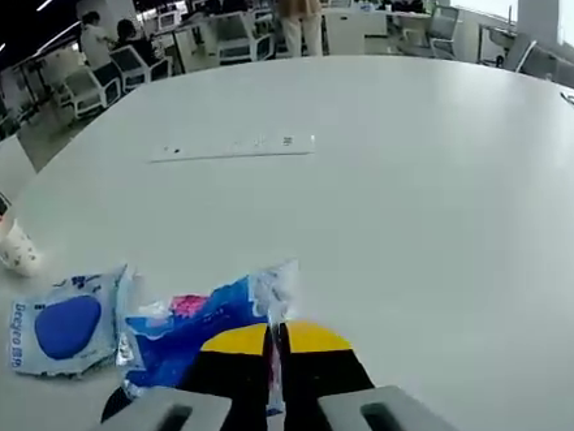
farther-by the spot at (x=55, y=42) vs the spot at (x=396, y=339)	2.77 meters
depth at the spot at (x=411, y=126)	0.41 meters
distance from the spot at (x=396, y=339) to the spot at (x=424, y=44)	3.22 meters
